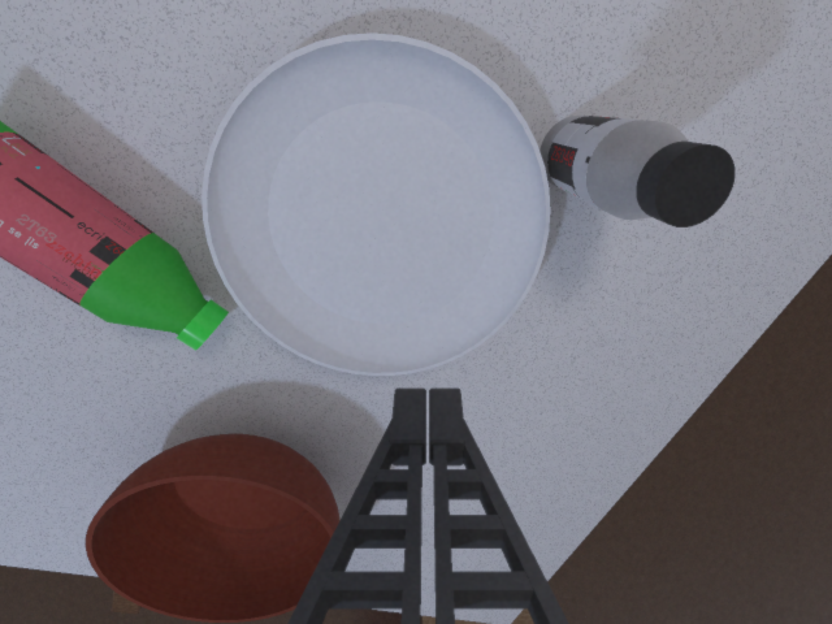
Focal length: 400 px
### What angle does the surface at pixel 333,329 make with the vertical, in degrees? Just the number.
61

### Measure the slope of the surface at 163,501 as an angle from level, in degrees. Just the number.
48

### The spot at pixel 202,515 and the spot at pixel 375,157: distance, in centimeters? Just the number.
33.8

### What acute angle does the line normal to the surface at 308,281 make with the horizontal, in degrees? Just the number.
90

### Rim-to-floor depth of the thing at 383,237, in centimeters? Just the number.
2.3

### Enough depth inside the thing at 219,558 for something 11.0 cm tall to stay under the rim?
No

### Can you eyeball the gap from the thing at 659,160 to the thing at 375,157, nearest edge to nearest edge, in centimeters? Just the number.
0.5

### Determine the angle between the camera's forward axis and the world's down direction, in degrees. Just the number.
28

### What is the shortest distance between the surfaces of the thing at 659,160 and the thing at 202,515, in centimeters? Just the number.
25.3

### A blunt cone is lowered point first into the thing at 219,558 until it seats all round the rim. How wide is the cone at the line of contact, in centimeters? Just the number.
16.2

